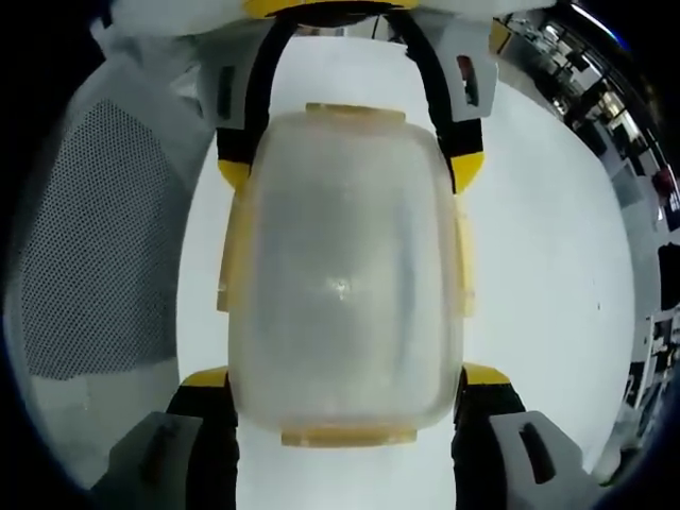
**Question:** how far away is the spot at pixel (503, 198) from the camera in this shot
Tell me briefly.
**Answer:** The range from the camera to the spot at pixel (503, 198) is 200mm.

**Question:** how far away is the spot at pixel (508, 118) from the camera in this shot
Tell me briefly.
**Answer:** The range from the camera to the spot at pixel (508, 118) is 246mm.

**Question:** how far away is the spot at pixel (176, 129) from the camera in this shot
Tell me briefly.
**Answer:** The range from the camera to the spot at pixel (176, 129) is 151mm.

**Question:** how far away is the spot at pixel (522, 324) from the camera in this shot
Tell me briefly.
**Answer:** The range from the camera to the spot at pixel (522, 324) is 172mm.

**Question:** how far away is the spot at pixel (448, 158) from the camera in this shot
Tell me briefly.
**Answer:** The range from the camera to the spot at pixel (448, 158) is 108mm.

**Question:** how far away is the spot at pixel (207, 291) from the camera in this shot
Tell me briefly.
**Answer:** The range from the camera to the spot at pixel (207, 291) is 156mm.

